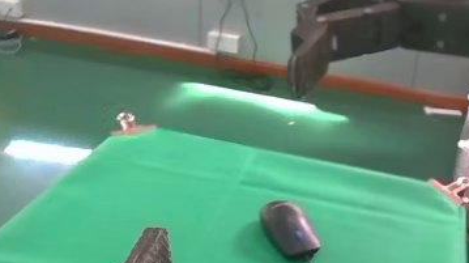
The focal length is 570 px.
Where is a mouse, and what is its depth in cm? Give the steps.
Location: (285, 221)
Edge pixels: (271, 239), (308, 221)
Apparent span = √((308 − 271)² + (239 − 221)²) = 41 px
Physical span ≈ 5.4 cm
Depth = focal length × physical span ÷ apparent span = 570 × 5.4 ÷ 41 = 75.1 cm
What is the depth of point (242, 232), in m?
0.757
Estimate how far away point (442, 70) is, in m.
2.973
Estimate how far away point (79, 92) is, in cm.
279.9
